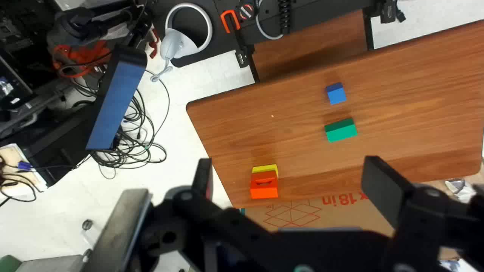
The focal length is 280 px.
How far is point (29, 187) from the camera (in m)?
1.39
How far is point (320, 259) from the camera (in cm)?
8.0
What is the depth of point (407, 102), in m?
0.57
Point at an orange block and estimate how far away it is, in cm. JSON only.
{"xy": [264, 178], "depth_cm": 67.9}
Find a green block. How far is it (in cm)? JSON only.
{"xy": [340, 130], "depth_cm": 59.5}
